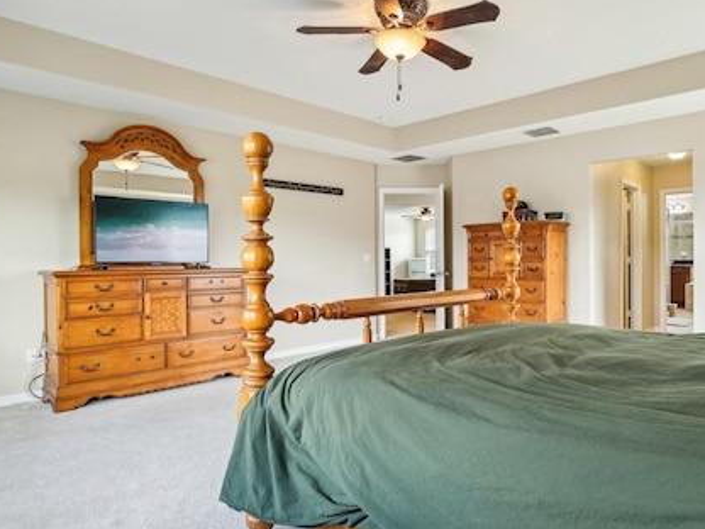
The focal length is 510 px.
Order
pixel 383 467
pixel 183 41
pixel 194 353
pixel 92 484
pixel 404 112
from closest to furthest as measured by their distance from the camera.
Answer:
pixel 383 467, pixel 92 484, pixel 183 41, pixel 194 353, pixel 404 112

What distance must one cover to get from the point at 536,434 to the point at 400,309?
1.17 m

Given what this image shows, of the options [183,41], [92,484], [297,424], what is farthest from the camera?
[183,41]

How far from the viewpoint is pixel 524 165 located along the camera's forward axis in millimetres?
5572

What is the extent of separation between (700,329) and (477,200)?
109 inches

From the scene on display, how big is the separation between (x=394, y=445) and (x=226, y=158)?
15.0 feet

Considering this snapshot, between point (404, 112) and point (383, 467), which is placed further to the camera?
point (404, 112)

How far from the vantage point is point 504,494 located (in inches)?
42.9

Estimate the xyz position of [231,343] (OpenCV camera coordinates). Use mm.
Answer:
(-1085, 727, 4812)

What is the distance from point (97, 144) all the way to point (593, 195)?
4742 mm

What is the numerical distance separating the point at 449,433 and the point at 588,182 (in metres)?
4.62

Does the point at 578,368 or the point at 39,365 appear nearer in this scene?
the point at 578,368

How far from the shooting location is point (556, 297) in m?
5.06

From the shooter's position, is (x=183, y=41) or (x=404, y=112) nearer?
(x=183, y=41)

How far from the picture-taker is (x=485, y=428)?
1180 mm

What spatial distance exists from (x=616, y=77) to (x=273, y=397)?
3.97 m

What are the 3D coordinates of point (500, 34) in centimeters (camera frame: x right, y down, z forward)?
(105, -162, 348)

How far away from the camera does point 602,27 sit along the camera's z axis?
329 cm

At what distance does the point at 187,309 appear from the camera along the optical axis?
179 inches

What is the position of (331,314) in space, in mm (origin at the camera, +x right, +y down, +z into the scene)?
(-74, 199, 2030)

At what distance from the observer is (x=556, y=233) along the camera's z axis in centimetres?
505

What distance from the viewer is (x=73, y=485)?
2606mm

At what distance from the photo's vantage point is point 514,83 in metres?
4.42
